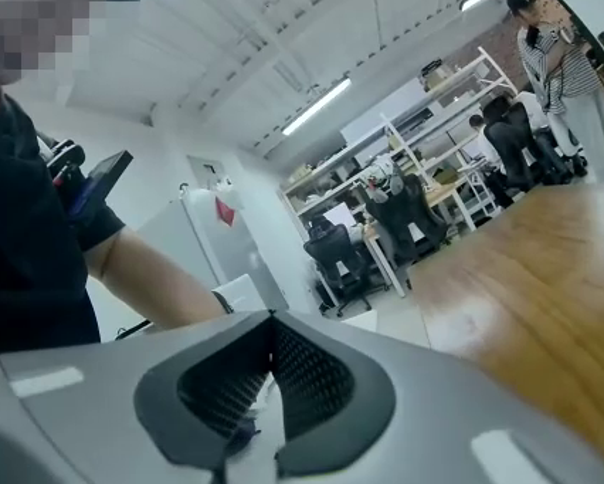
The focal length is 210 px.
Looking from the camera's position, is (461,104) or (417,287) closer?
(417,287)

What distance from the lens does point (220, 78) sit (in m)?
1.716

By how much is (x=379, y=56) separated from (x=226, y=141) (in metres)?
2.633

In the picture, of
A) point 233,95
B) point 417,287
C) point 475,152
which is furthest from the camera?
point 475,152

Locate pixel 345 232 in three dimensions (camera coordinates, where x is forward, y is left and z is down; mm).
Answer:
(2311, -464, -102)

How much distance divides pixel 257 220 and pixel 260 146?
172.6 centimetres

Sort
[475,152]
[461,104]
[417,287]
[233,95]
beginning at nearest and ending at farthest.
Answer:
[417,287] < [233,95] < [475,152] < [461,104]

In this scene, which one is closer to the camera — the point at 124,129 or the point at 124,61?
the point at 124,61

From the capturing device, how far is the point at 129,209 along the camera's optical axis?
1177mm

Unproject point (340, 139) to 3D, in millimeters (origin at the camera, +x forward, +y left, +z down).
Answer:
(4022, -821, -2030)

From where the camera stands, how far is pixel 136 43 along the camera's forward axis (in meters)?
0.895

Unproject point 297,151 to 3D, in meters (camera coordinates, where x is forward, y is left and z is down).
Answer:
(3.547, 0.068, -1.581)

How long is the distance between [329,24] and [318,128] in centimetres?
174.9

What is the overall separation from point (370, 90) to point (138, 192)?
3.503 meters

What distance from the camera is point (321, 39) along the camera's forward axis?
1.799 metres

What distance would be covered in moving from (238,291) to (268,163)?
354.0 centimetres

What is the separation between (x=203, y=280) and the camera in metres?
0.920

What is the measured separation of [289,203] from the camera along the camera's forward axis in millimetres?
3345

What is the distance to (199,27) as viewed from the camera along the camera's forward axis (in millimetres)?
1072

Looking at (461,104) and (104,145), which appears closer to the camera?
(104,145)

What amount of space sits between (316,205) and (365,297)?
1508mm

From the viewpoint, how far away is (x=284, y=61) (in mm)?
1919

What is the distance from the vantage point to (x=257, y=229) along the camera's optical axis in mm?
2352
